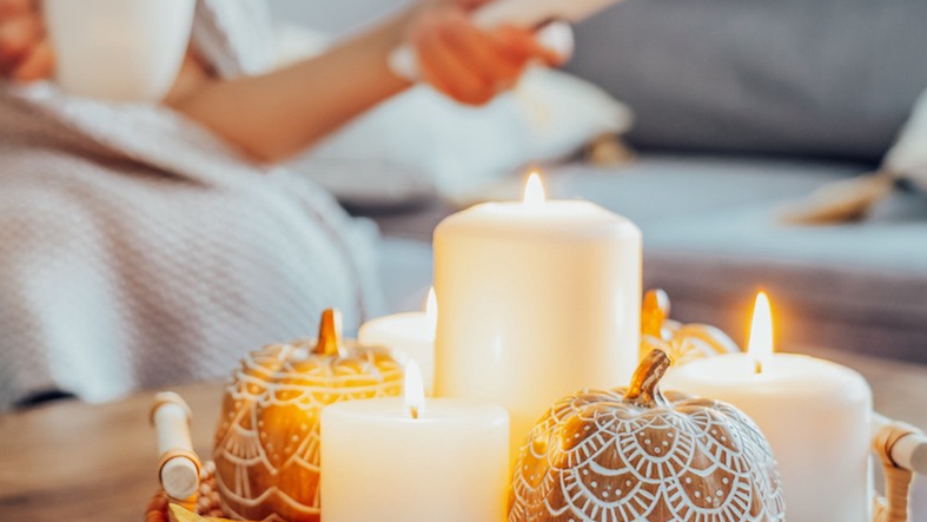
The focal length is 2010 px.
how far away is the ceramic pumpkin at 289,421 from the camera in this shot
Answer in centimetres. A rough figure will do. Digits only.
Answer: 77
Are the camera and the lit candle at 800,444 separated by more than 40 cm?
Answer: yes
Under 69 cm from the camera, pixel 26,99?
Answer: no
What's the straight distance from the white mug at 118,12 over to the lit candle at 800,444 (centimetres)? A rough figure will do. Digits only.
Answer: 47
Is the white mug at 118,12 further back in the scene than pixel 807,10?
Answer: no
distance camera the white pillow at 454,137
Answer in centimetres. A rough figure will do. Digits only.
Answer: 174
